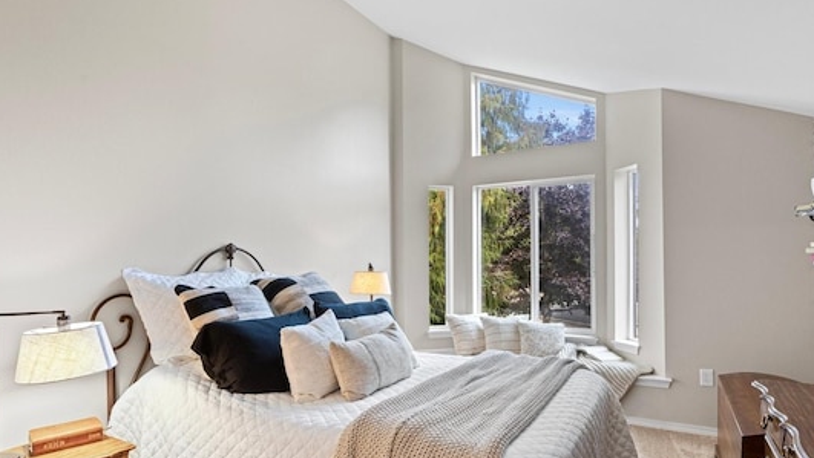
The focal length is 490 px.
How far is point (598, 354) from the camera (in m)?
4.12
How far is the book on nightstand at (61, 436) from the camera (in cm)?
202.3
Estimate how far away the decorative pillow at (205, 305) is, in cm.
244.6
